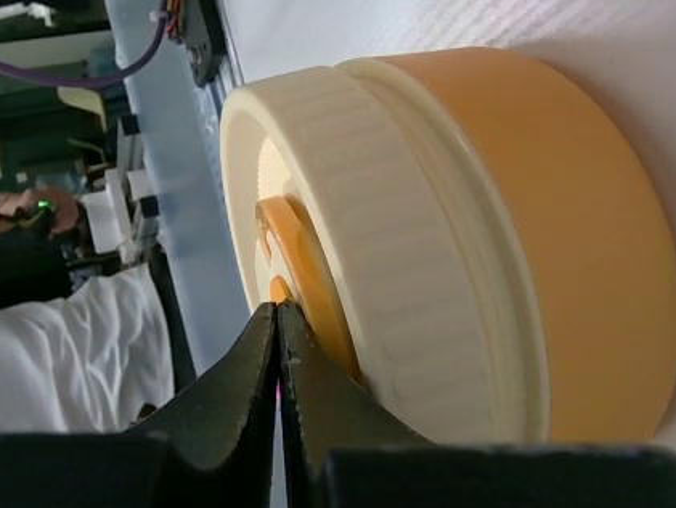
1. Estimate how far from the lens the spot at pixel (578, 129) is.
Relative to the camera, the spot at pixel (578, 129) sits at a depth of 0.123 m.
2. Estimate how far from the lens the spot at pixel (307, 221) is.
Relative to the camera, the spot at pixel (307, 221) sits at a depth of 0.133 m.
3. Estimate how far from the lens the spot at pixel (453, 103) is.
Relative to the camera, the spot at pixel (453, 103) sits at a depth of 0.118 m.
